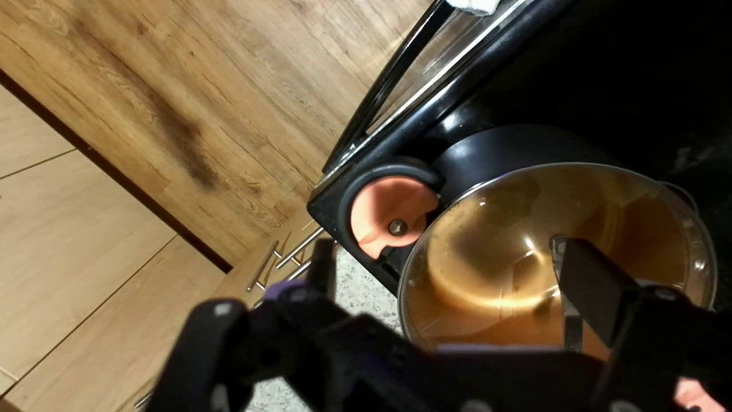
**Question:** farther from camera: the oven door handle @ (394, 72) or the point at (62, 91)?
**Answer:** The point at (62, 91).

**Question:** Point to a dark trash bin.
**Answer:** I'd need a view that shows the dark trash bin, and this one doesn't.

